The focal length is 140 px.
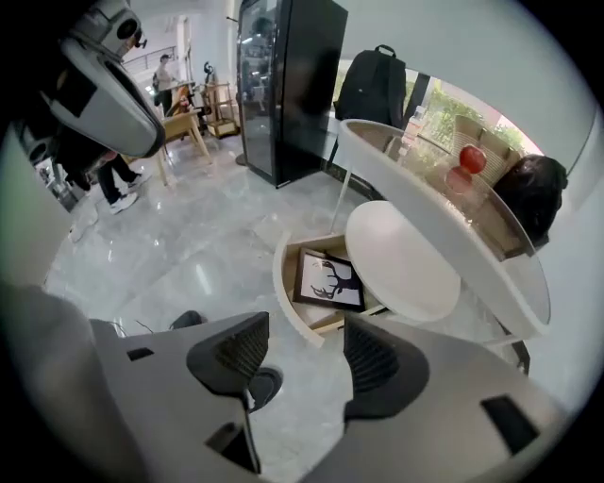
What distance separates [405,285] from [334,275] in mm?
198

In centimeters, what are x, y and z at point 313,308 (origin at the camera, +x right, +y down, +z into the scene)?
(2.1, 16.4, 34.5)

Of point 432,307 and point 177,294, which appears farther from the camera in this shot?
point 177,294

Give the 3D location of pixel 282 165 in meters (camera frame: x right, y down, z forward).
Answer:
(-0.132, -0.453, 0.769)

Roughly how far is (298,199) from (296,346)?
725 millimetres

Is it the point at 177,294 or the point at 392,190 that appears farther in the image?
the point at 177,294

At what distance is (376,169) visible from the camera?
0.392 feet

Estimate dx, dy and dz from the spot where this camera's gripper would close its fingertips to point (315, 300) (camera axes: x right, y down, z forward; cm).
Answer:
(3.3, 8.9, 23.6)

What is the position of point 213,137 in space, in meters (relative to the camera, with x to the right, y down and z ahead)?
(-1.345, -1.564, 1.611)

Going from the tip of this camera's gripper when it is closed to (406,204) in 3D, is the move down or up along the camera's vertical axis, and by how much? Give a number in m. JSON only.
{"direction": "up", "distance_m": 0.085}

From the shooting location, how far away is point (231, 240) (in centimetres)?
61.3

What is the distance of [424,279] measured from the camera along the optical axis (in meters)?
0.345

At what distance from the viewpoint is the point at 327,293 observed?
36.3 centimetres

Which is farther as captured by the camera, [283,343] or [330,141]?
[330,141]

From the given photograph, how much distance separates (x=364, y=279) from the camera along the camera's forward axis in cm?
33.5

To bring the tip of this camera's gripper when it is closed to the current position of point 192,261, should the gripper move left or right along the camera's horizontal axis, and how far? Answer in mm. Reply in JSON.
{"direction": "left", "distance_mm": 486}

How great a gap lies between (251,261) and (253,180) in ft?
2.083

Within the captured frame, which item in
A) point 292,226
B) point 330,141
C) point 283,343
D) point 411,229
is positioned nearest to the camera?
point 283,343

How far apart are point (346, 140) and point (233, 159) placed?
4.393 feet

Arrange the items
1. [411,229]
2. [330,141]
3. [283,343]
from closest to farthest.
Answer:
1. [283,343]
2. [411,229]
3. [330,141]

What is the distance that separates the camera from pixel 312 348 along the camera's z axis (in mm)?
404

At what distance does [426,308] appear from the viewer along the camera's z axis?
0.969ft

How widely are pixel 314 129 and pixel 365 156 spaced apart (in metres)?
0.863

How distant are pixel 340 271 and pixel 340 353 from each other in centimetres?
28.2

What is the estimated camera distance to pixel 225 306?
448mm

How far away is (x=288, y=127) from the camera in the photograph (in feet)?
2.027

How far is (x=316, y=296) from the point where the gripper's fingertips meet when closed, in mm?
259
